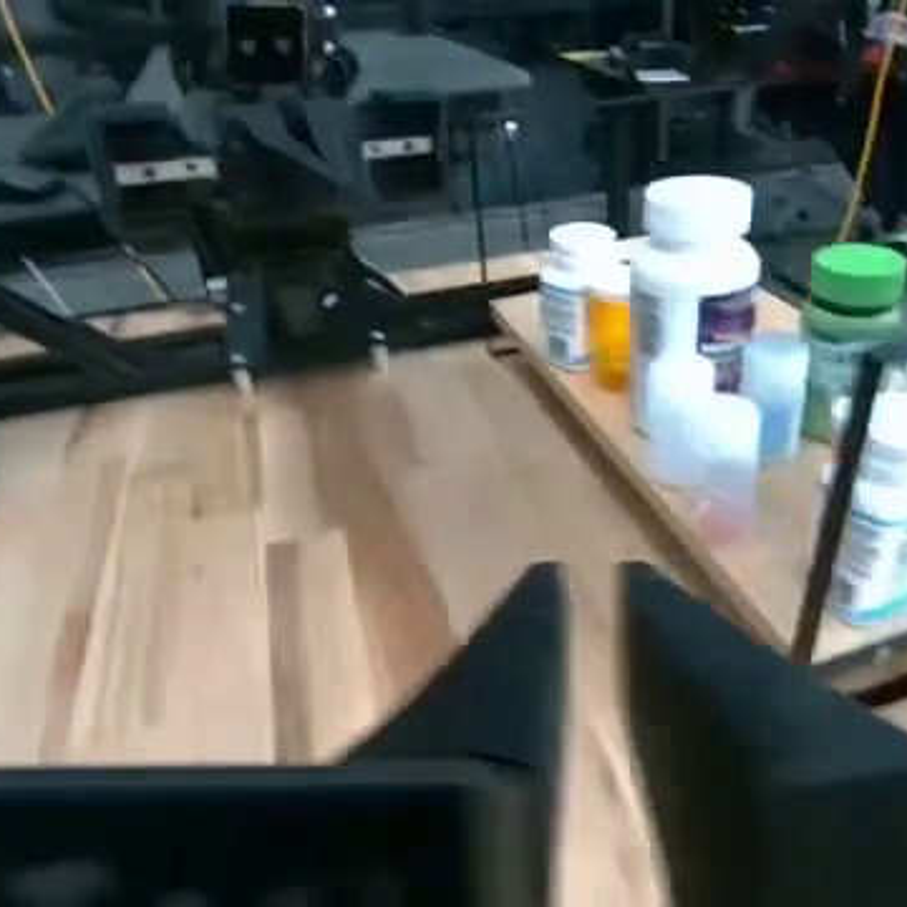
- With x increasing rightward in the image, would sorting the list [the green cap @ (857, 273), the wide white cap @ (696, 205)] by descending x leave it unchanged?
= yes
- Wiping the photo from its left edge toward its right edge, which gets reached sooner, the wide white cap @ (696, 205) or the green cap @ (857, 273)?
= the wide white cap
